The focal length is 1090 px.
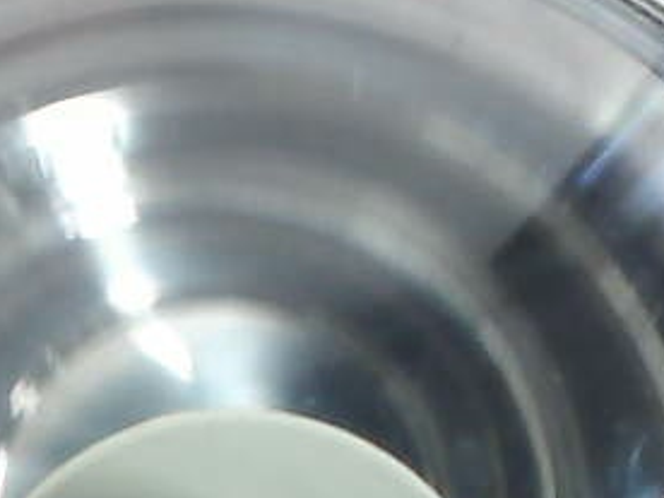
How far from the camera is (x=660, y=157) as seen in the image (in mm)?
190

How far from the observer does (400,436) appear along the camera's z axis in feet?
1.008

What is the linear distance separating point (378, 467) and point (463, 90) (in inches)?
3.65

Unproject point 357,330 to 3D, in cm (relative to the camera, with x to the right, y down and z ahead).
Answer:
(0.7, 2.3, 30.4)

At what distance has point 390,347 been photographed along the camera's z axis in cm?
30.2

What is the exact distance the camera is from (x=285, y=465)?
11.7 centimetres

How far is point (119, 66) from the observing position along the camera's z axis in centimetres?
19.4

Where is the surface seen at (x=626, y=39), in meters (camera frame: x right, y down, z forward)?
(0.044, -0.031, 0.175)

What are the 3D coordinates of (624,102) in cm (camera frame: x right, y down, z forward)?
(4.7, -2.3, 18.5)

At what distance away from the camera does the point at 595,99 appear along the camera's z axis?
187mm

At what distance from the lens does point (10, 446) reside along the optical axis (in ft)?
0.937

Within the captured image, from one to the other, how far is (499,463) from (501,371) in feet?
0.086

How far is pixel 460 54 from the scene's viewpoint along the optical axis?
0.189 m

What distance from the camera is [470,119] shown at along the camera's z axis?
0.672ft
